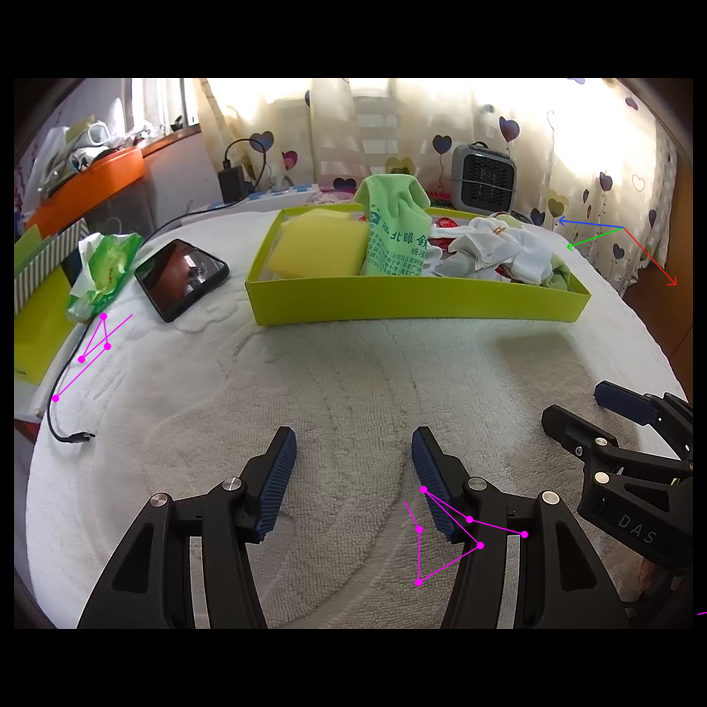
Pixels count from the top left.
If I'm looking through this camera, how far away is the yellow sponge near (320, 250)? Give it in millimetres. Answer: 159
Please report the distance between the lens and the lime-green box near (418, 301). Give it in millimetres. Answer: 157
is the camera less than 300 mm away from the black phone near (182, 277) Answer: yep
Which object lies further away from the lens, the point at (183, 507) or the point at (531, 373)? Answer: point at (531, 373)
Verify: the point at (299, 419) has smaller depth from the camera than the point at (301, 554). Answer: nope
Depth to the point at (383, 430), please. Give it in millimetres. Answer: 126
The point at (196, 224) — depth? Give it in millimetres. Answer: 309
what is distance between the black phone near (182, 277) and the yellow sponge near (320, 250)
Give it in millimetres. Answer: 146
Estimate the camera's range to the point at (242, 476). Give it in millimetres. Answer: 79
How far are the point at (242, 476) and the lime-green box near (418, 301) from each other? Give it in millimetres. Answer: 136
